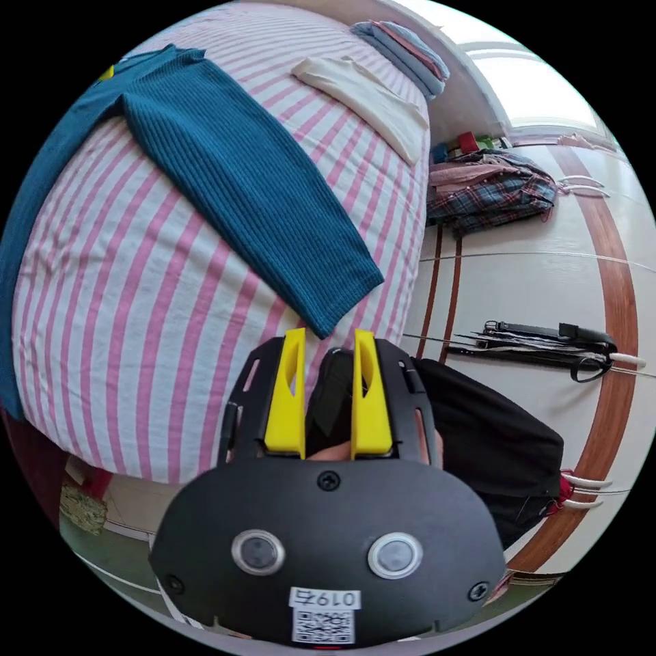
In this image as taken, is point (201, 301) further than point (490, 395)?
No

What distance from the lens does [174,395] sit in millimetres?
131

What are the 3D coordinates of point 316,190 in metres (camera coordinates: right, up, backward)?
(-0.016, 0.155, -0.177)

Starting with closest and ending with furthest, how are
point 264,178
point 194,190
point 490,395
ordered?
point 194,190, point 264,178, point 490,395

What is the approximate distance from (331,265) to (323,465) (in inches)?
7.46

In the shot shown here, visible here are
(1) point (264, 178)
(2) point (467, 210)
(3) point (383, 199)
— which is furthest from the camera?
(2) point (467, 210)

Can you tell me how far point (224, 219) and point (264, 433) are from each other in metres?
0.165

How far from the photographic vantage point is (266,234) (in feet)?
0.505

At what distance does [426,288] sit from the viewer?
2.971 feet

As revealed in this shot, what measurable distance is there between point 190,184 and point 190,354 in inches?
5.87

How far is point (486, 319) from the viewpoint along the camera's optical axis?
634 mm

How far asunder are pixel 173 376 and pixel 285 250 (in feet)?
0.501

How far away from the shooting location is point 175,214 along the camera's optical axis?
11.1 cm

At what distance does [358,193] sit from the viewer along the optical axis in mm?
215

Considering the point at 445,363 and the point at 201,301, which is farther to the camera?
the point at 445,363

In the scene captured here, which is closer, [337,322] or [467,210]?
[337,322]

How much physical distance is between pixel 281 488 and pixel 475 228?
43.65 inches

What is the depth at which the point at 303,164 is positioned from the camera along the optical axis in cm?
16.3

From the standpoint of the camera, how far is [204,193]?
116 millimetres

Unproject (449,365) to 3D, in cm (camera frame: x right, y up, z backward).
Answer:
(51.1, -14.3, -72.6)

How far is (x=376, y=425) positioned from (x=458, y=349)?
816 mm

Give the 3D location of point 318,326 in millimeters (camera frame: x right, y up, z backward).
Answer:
(-13, 5, -199)

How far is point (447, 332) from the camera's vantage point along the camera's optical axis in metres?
0.766
